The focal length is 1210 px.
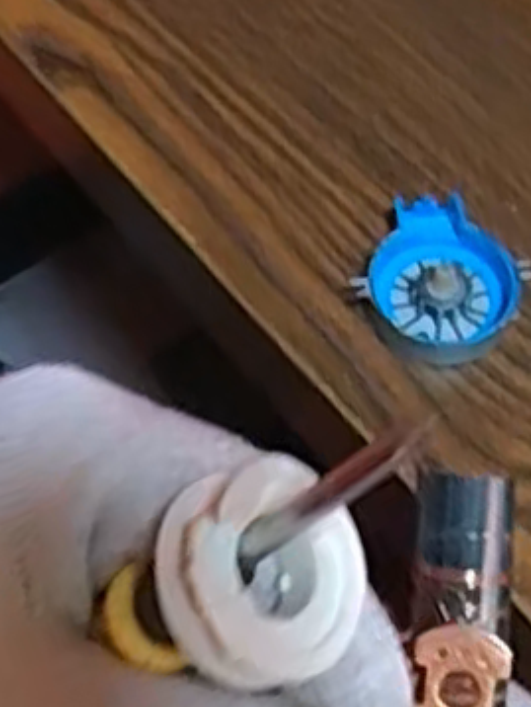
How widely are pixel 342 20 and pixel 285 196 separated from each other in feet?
0.234

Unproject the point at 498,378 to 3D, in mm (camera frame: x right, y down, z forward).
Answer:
(61, 6, 312)

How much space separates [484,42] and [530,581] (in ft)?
0.590

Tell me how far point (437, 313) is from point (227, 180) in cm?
7.6

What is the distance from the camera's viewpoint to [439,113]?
0.363m

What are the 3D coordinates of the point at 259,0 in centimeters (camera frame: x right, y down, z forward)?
(-0.2, -11.2, 38.1)

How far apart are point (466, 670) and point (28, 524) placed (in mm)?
85

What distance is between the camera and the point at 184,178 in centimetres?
34.9

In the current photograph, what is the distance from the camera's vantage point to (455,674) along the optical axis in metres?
0.229

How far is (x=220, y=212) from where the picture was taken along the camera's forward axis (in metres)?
0.343

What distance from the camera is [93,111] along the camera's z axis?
1.185 feet

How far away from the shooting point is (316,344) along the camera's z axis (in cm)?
31.9

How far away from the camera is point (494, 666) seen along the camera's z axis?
22.8 centimetres

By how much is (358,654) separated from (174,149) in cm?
18.5

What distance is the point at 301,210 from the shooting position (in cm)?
34.3

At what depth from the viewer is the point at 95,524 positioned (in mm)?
213

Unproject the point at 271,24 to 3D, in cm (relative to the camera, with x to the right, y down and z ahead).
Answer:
(0.2, -10.4, 37.9)
